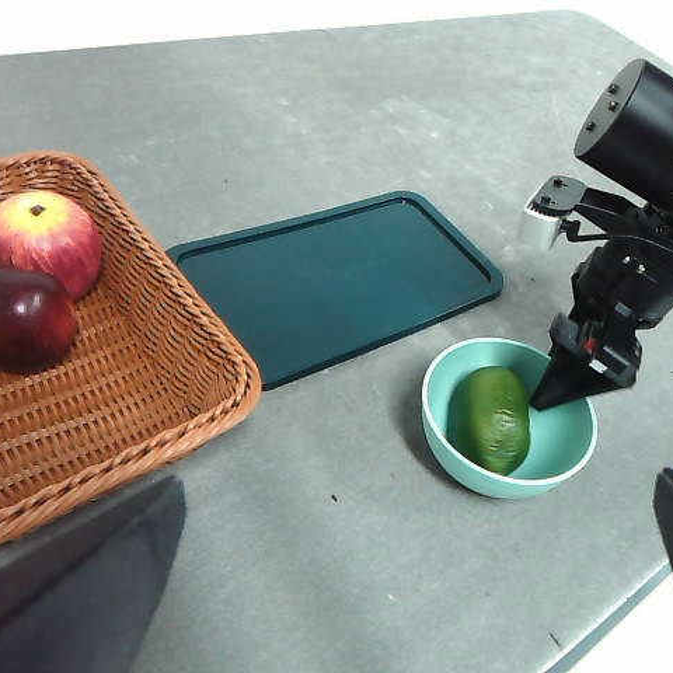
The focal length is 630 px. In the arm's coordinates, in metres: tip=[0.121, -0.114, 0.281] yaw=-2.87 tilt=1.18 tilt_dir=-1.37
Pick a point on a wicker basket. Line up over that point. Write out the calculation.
Wicker basket: at (132, 379)
Spot straight below the gripper: below the image
Offset right in the image ≈ -0.158 m
Offset up in the image ≈ 0.224 m
Image right, in the arm's axes = (cos(yaw), sin(yaw)) = (cos(-2.87), sin(-2.87)) = (-0.963, -0.268)
Image up, in the arm's axes = (-sin(yaw), cos(yaw)) = (0.268, -0.963)
Move = offset right × image right + offset up × image up = -0.158 × (-0.963, -0.268) + 0.224 × (0.268, -0.963) = (0.212, -0.173) m
Target = tip + move = (0.121, -0.114) + (0.212, -0.173) = (0.333, -0.287) m
Distance to move = √(0.212² + (-0.173)²) = 0.274 m
Lined up before moving (within 0.02 m)? 0.274 ≥ 0.02, so no
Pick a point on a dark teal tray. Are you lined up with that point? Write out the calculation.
Dark teal tray: at (337, 279)
Spot straight below the gripper: below the image
Offset right in the image ≈ -0.033 m
Offset up in the image ≈ 0.367 m
Image right, in the arm's axes = (cos(yaw), sin(yaw)) = (cos(-2.87), sin(-2.87)) = (-0.963, -0.268)
Image up, in the arm's axes = (-sin(yaw), cos(yaw)) = (0.268, -0.963)
Move = offset right × image right + offset up × image up = -0.033 × (-0.963, -0.268) + 0.367 × (0.268, -0.963) = (0.130, -0.345) m
Target = tip + move = (0.121, -0.114) + (0.130, -0.345) = (0.251, -0.459) m
Distance to move = √(0.130² + (-0.345)²) = 0.369 m
Lined up (within 0.02 m)? 0.369 ≥ 0.02, so no
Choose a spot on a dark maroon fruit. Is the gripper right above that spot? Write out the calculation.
Dark maroon fruit: at (18, 316)
Spot straight below the gripper: below the image
Offset right in the image ≈ -0.213 m
Offset up in the image ≈ 0.217 m
Image right, in the arm's axes = (cos(yaw), sin(yaw)) = (cos(-2.87), sin(-2.87)) = (-0.963, -0.268)
Image up, in the arm's axes = (-sin(yaw), cos(yaw)) = (0.268, -0.963)
Move = offset right × image right + offset up × image up = -0.213 × (-0.963, -0.268) + 0.217 × (0.268, -0.963) = (0.263, -0.152) m
Target = tip + move = (0.121, -0.114) + (0.263, -0.152) = (0.384, -0.266) m
Distance to move = √(0.263² + (-0.152)²) = 0.304 m
Lined up (within 0.02 m)? 0.304 ≥ 0.02, so no
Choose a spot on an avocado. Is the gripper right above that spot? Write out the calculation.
Avocado: at (490, 415)
Spot straight below the gripper: below the image
Offset right in the image ≈ 0.083 m
Offset up in the image ≈ 0.203 m
Image right, in the arm's axes = (cos(yaw), sin(yaw)) = (cos(-2.87), sin(-2.87)) = (-0.963, -0.268)
Image up, in the arm's axes = (-sin(yaw), cos(yaw)) = (0.268, -0.963)
Move = offset right × image right + offset up × image up = 0.083 × (-0.963, -0.268) + 0.203 × (0.268, -0.963) = (-0.026, -0.218) m
Target = tip + move = (0.121, -0.114) + (-0.026, -0.218) = (0.095, -0.332) m
Distance to move = √((-0.026)² + (-0.218)²) = 0.220 m
Lined up (within 0.02 m)? 0.220 ≥ 0.02, so no
